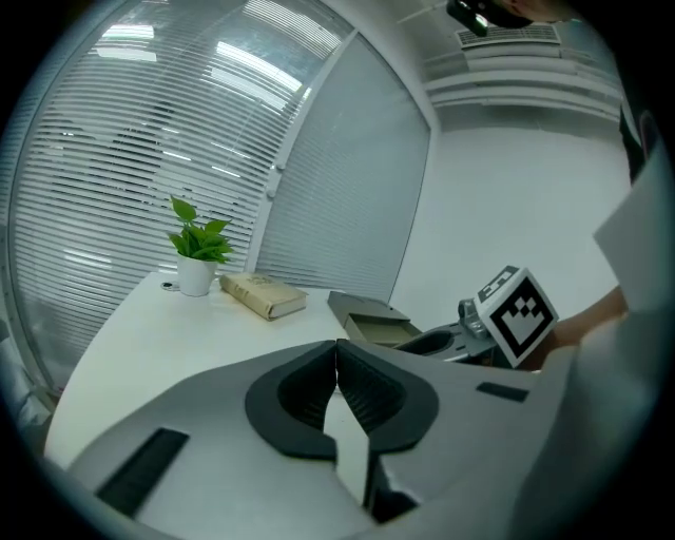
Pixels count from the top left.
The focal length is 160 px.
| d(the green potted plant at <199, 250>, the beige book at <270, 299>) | 7.4 inches |
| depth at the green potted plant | 10.6 inches |
